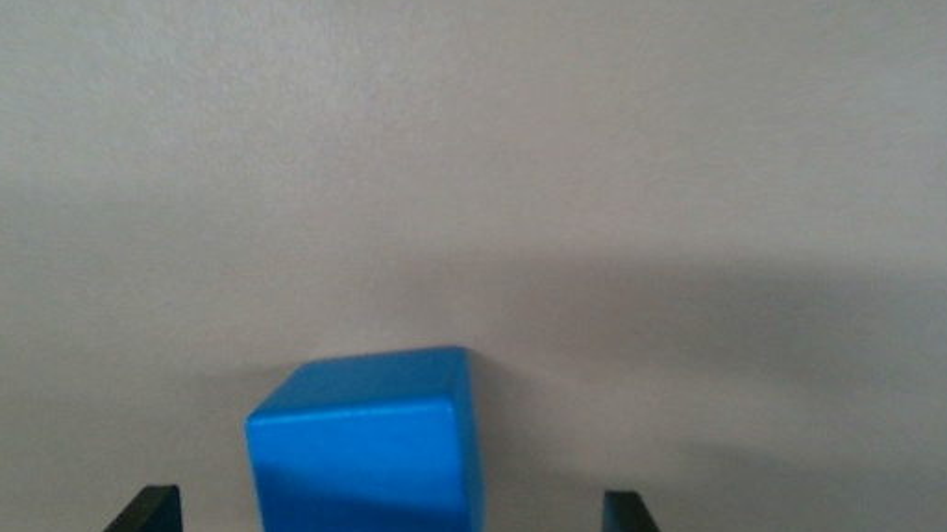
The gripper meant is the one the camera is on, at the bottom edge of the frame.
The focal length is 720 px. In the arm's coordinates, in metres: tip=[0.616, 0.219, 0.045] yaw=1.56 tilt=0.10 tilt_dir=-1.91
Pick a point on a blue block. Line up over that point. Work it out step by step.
Blue block: pixel (361, 444)
Spot straight below the gripper: (400, 505)
Gap right in the image ~ -0.008 m
Gap up in the image ~ 0.015 m
Image right, in the arm's axes = (cos(yaw), sin(yaw)) = (cos(1.56), sin(1.56)) = (0.011, 1.000)
Image up, in the arm's axes = (-sin(yaw), cos(yaw)) = (-1.000, 0.011)
Move = gap right * image right + gap up * image up = -0.008 * (0.011, 1.000) + 0.015 * (-1.000, 0.011) = (-0.015, -0.008) m
New position = tip + move = (0.616, 0.219) + (-0.015, -0.008) = (0.601, 0.211) m
Length of the move = sqrt((-0.015)**2 + (-0.008)**2) = 0.017 m
Lined up before moving (within 0.02 m)? 0.017 < 0.02, so yes
